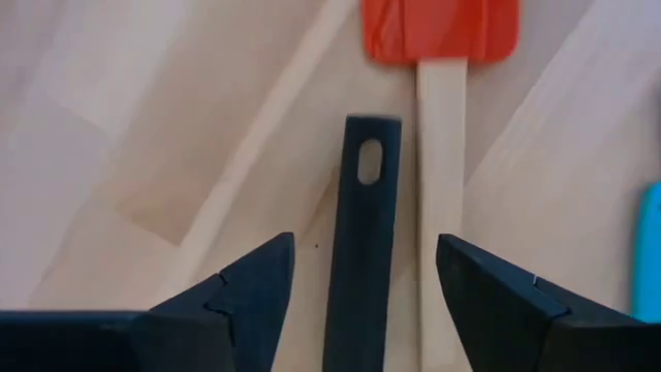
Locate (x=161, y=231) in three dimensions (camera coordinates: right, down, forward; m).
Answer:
(-0.078, 0.019, 0.151)

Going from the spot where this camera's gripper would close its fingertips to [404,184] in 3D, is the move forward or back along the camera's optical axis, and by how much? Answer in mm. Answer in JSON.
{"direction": "forward", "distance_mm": 37}

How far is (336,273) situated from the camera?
0.142 meters

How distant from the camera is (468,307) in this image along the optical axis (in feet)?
0.280

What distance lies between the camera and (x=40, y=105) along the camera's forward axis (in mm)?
145

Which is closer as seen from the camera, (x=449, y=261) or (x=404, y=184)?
(x=449, y=261)

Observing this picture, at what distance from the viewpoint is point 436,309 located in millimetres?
153

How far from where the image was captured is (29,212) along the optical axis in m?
0.151

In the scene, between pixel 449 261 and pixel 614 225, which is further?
pixel 614 225

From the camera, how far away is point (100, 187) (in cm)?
14.9

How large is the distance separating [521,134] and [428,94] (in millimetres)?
45

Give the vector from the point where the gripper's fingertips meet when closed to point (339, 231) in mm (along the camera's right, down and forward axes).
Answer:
(-8, -1, 31)

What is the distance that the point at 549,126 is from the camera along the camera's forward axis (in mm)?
143

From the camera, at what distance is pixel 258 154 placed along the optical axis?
146 millimetres

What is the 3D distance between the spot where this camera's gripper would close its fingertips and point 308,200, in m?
0.046

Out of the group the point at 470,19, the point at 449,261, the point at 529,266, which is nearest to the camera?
the point at 449,261

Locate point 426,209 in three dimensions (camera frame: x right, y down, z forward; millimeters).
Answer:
(40, 9, 147)

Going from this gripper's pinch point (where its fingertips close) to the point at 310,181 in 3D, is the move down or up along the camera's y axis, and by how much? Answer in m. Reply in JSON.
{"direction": "up", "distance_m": 0.023}

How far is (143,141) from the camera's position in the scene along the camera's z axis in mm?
146

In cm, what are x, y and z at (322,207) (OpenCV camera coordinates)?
(-0.5, 0.8, 14.9)

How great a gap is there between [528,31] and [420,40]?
4.8 centimetres

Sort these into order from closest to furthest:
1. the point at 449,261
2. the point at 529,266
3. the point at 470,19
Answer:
the point at 449,261
the point at 470,19
the point at 529,266

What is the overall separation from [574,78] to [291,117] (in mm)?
122

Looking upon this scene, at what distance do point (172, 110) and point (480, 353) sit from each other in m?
0.144

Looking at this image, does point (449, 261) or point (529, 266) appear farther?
point (529, 266)

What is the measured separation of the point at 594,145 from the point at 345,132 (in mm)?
108

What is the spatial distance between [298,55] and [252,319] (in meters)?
0.110
